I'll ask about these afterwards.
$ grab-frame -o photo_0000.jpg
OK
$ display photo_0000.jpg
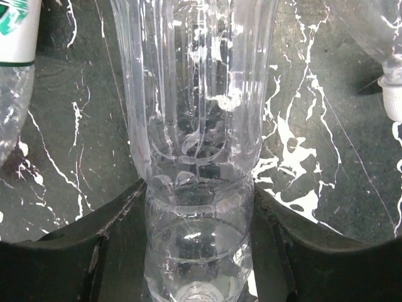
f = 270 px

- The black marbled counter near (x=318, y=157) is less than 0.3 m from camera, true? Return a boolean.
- True
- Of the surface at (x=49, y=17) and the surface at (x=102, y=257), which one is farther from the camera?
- The surface at (x=49, y=17)
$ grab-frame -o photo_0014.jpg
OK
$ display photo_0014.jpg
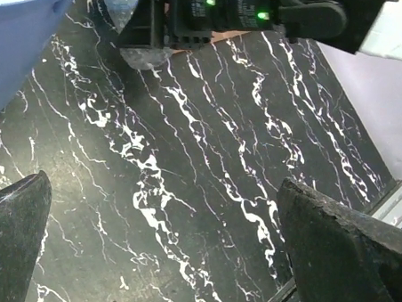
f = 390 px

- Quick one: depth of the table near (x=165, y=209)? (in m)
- About 0.491 m
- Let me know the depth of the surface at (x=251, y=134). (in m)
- About 0.620 m
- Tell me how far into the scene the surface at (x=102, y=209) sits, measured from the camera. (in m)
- About 0.443 m
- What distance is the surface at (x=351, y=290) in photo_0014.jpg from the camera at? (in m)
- About 0.091 m
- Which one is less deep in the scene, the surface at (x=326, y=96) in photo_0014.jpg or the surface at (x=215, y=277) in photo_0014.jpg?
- The surface at (x=215, y=277) in photo_0014.jpg
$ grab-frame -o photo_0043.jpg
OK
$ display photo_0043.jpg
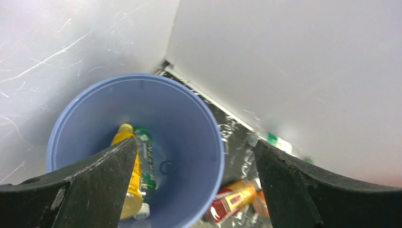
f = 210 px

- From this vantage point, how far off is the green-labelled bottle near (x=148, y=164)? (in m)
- About 0.440 m
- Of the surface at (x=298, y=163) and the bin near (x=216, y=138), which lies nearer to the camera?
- The surface at (x=298, y=163)
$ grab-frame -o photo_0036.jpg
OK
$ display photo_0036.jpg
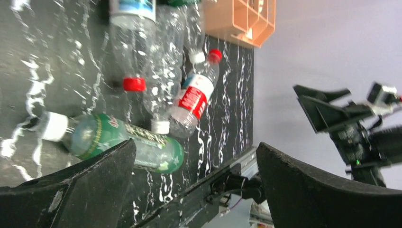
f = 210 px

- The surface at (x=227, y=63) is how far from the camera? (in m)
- About 0.622 m
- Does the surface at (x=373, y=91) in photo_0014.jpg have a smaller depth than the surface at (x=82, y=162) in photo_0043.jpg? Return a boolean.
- False
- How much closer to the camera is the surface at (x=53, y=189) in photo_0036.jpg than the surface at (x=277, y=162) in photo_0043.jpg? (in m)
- 0.040 m
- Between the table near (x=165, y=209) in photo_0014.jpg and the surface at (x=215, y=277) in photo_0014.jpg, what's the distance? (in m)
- About 0.109 m
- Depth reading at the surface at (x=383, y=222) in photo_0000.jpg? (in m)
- About 0.172 m
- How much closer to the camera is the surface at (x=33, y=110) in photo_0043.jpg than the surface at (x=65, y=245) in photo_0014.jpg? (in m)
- 0.125 m
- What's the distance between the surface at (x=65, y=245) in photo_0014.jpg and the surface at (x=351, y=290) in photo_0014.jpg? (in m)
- About 0.371 m
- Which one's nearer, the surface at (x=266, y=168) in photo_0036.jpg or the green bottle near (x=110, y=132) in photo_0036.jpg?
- The surface at (x=266, y=168) in photo_0036.jpg
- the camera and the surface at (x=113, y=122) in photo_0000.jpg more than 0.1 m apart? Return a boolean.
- True
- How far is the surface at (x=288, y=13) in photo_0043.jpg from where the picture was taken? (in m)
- About 0.395 m
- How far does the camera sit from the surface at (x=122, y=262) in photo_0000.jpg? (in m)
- About 0.095 m
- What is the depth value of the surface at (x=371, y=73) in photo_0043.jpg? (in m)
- About 0.406 m
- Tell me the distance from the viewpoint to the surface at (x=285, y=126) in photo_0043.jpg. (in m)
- About 0.626 m
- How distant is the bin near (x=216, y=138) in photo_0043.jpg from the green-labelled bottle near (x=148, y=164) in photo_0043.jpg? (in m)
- About 0.171 m
